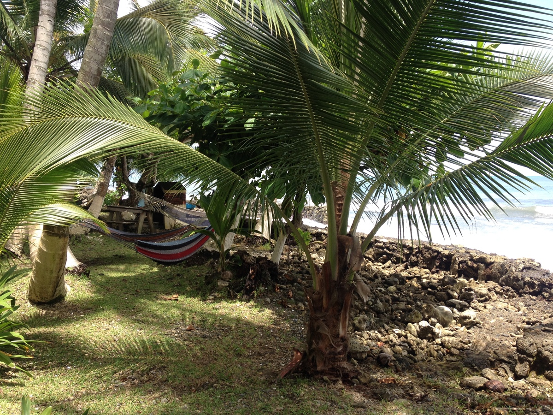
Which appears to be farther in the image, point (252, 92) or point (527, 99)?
point (527, 99)

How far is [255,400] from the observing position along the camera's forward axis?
2.15 meters

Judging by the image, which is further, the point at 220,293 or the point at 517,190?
the point at 220,293

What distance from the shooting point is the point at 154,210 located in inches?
298

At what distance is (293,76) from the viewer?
5.55 feet

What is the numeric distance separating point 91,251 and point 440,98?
5.89 m

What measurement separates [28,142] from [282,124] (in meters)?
1.36

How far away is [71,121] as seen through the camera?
1990 mm

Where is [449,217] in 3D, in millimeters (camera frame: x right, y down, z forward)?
(832, 50, 1933)

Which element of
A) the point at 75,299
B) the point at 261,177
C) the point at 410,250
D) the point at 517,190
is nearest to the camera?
the point at 517,190

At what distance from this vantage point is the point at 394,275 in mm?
4859

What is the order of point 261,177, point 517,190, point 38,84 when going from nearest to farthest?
1. point 517,190
2. point 38,84
3. point 261,177

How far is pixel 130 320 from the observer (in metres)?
3.38

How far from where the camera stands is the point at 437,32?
1537 millimetres

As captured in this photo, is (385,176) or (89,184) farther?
(89,184)

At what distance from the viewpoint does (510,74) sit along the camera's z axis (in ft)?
8.29

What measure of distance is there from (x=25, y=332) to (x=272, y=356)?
73.7 inches

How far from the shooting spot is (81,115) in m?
2.00

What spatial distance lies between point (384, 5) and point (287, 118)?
606 mm

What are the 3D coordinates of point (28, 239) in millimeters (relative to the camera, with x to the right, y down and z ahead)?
(-2681, 341, 4332)

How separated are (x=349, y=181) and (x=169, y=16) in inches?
209

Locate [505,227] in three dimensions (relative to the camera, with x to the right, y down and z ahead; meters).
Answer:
(8.63, 0.75, 15.09)

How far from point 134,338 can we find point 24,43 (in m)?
5.19
